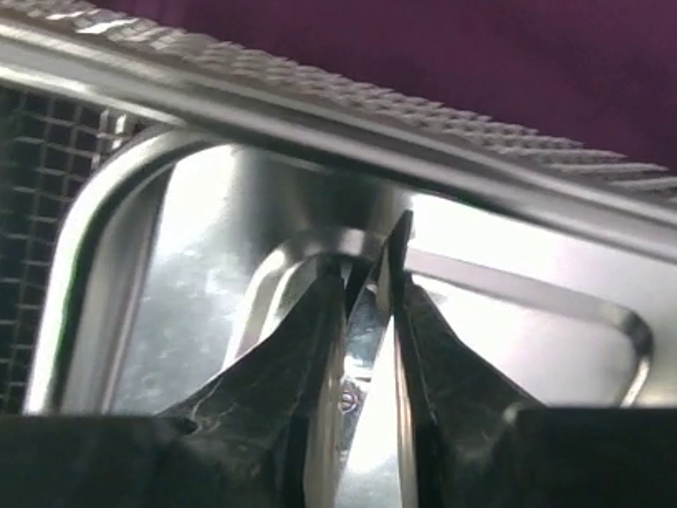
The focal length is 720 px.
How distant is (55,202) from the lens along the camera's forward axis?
0.142 m

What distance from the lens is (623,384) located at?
170mm

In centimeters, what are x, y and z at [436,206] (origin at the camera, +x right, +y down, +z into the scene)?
(2.0, -1.0, 14.8)

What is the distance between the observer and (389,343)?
0.161 meters

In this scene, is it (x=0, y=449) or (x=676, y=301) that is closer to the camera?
(x=0, y=449)

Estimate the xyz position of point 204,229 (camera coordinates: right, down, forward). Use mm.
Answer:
(-27, -5, 146)

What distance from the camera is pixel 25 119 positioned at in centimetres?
13.4

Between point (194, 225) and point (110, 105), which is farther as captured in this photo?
point (194, 225)

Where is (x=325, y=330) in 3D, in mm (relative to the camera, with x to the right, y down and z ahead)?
(-2, 12, 114)

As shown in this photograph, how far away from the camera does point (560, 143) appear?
141mm

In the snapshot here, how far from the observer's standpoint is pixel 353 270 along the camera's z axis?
0.153 m

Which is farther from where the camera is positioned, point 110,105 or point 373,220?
point 373,220

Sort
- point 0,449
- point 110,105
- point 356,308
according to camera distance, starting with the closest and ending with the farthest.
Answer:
1. point 0,449
2. point 110,105
3. point 356,308

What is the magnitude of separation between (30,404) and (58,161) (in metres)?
0.052

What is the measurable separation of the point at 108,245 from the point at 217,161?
27 millimetres

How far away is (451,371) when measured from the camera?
0.094m

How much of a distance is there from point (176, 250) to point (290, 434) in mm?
80

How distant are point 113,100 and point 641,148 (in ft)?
0.389

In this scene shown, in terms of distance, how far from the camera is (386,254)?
0.148 meters

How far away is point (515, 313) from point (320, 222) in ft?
0.161

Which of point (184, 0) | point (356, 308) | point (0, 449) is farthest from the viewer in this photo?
point (356, 308)

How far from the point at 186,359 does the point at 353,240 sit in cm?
4.6

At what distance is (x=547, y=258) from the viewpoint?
0.154 meters
